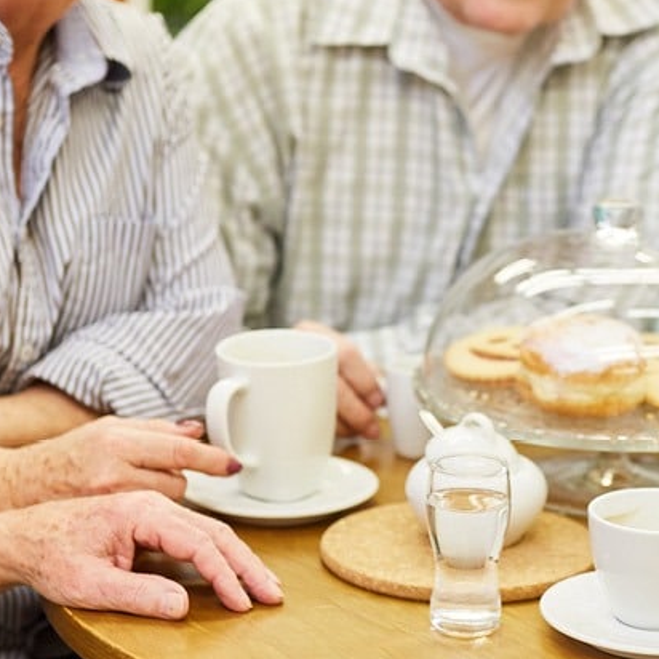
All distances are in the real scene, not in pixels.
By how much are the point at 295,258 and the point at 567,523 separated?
2.90 feet

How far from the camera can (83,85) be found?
6.33ft

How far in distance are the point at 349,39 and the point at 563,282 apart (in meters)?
0.68

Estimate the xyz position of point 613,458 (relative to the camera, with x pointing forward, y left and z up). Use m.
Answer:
(1.74, -0.26, -0.12)

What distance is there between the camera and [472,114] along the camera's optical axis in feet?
7.77

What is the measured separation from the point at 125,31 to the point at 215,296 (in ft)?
1.01

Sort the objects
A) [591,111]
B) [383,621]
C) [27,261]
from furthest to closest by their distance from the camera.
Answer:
1. [591,111]
2. [27,261]
3. [383,621]

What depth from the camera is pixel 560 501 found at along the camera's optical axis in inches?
64.9

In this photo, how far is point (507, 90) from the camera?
7.80 feet

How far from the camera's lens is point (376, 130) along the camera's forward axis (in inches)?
92.8

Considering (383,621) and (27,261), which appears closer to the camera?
(383,621)

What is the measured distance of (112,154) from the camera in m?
1.96

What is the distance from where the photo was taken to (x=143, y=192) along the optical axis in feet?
6.53

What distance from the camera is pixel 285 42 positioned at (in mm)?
2358

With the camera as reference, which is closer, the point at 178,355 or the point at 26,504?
the point at 26,504

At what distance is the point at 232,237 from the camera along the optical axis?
237 cm

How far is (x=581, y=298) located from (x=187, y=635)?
56 centimetres

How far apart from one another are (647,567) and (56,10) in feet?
3.04

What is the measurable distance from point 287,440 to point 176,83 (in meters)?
0.63

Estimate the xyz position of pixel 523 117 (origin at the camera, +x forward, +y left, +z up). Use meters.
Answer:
(2.34, -0.24, 0.26)

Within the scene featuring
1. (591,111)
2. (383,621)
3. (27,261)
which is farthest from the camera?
(591,111)

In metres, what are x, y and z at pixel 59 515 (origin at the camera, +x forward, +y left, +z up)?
(1.48, 0.21, -0.15)

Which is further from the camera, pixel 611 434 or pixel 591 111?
pixel 591 111
